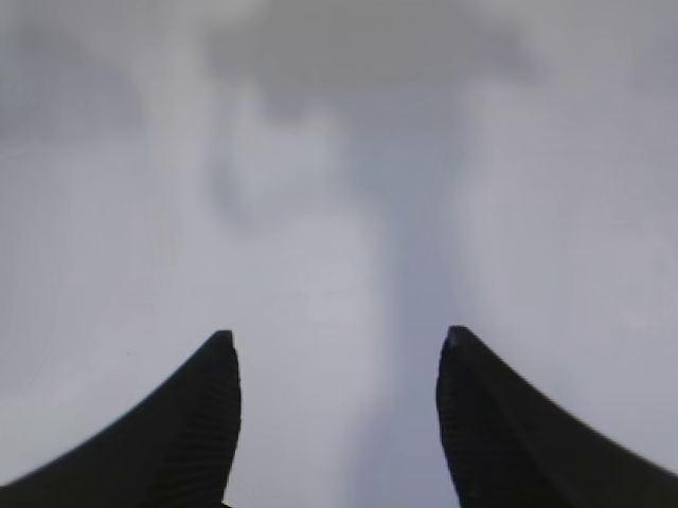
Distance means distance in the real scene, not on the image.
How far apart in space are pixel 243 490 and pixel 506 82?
0.964 feet

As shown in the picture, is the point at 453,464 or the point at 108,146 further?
the point at 108,146

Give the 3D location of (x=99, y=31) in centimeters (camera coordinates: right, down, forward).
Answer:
(-13.1, -11.0, 28.4)

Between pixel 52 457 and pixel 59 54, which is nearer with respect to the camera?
pixel 59 54

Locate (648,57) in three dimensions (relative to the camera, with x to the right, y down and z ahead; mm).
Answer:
(165, -95, 281)

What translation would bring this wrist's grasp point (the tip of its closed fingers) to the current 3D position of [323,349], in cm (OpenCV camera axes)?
(-1.0, 4.5, 19.4)

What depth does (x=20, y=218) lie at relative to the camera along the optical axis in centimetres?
30.4

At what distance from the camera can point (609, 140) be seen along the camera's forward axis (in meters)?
0.29

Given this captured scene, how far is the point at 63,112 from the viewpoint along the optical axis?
292 millimetres

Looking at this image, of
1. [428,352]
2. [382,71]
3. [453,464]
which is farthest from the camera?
[428,352]

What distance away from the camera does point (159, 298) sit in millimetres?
311

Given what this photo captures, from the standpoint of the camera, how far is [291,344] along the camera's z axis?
1.034 feet

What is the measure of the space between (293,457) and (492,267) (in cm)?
17.1

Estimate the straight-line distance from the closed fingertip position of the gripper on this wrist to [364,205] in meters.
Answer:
0.18

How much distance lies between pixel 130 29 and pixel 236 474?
27.2cm

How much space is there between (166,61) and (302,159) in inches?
3.55

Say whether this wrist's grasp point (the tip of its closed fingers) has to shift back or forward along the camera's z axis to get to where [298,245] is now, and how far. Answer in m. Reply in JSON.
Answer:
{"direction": "forward", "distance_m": 0.183}

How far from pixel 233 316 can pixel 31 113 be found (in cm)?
16.1

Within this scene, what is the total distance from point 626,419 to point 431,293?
14.4 centimetres

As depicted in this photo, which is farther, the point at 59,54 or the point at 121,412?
the point at 121,412

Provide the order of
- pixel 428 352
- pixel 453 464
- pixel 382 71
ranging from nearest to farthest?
pixel 453 464
pixel 382 71
pixel 428 352

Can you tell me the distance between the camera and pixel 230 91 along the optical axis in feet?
0.95

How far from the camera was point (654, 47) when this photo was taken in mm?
279

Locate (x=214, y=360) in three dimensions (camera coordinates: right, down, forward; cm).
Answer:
(-2.4, 2.4, 10.0)

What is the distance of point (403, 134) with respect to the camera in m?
0.29

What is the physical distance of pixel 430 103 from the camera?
287 millimetres

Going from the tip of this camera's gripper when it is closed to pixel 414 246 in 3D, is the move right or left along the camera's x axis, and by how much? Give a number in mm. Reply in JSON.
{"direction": "right", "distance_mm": 44}
